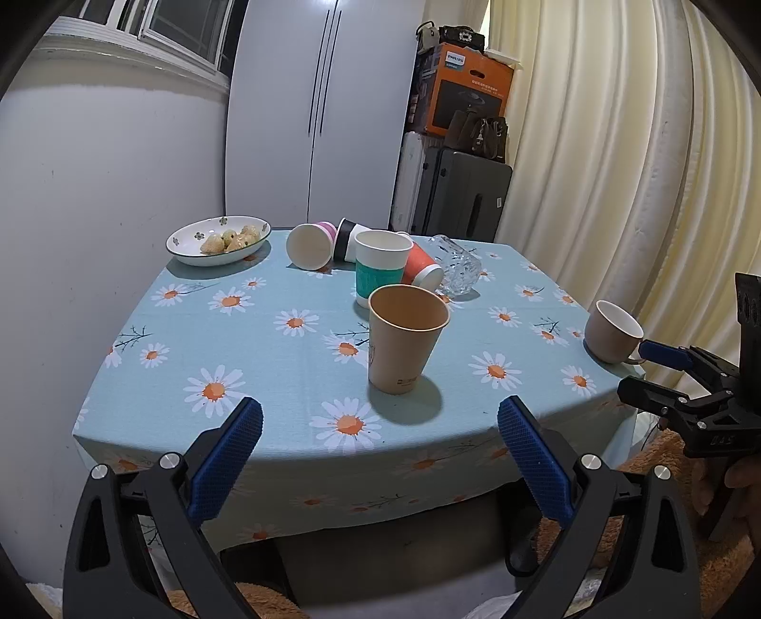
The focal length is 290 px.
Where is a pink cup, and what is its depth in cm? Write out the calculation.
Pixel: (312, 244)
Opposite edges: (307, 270), (310, 223)
Apparent size = sqrt((310 - 307)**2 + (270 - 223)**2) = 47 px
True size ~ 7.5 cm
Distance = focal length * true size / apparent size = 290 * 7.5 / 47 = 46.3 cm
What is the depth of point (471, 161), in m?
1.154
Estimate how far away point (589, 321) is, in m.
0.388
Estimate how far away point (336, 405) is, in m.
0.261
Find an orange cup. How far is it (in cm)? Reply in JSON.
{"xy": [422, 265], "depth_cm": 41.4}
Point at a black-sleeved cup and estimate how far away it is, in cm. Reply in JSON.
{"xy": [346, 241], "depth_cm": 46.5}
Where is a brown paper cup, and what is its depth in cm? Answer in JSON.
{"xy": [404, 340], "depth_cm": 23.5}
